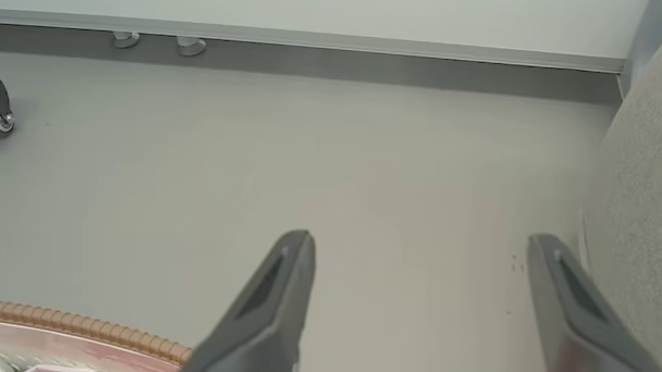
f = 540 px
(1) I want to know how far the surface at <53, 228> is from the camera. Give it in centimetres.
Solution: roughly 57.5 cm
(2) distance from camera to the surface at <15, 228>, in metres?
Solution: roughly 0.579 m
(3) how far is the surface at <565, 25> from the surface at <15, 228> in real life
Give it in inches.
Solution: roughly 24.1 in
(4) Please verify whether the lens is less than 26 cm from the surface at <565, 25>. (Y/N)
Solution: N
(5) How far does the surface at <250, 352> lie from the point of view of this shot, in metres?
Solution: roughly 0.080 m
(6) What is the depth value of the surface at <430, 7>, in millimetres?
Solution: roughly 580 mm
